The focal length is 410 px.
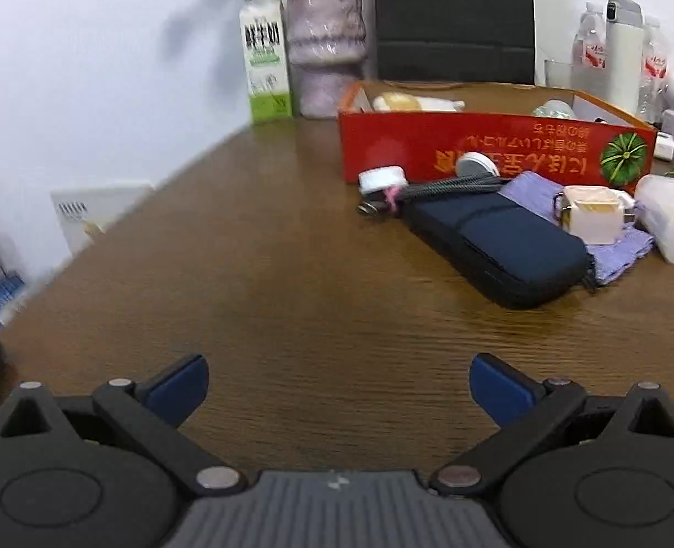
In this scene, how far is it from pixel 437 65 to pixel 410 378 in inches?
21.51

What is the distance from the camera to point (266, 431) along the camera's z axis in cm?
17.1

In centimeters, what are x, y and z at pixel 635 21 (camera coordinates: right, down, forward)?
(45.4, -37.7, 41.1)

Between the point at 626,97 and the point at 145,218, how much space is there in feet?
2.266

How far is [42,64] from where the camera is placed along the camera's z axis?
0.791 m

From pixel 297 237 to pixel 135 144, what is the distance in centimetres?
78.3

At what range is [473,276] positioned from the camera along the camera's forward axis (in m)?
0.239

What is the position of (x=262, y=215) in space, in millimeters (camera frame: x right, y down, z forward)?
(-65, -51, 354)

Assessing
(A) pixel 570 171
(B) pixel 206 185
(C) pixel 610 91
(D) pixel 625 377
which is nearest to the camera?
(D) pixel 625 377

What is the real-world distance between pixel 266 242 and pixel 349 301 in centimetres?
9.9

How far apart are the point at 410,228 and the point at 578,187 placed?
5.44 inches

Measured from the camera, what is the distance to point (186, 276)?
0.281 m

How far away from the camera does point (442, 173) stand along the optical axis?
36.9 cm

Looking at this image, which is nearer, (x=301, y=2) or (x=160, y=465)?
(x=160, y=465)

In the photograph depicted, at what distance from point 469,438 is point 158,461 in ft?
0.437

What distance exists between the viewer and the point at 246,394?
190mm

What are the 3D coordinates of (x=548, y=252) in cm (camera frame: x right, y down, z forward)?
(12.4, -1.2, 21.9)

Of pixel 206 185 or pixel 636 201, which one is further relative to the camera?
pixel 206 185

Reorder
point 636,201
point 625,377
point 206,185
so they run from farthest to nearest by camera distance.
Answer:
point 206,185, point 636,201, point 625,377

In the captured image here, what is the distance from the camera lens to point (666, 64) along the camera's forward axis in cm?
50.0

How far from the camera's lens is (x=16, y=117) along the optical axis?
2.947 feet

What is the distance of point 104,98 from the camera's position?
82.5 cm

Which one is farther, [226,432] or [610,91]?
[610,91]
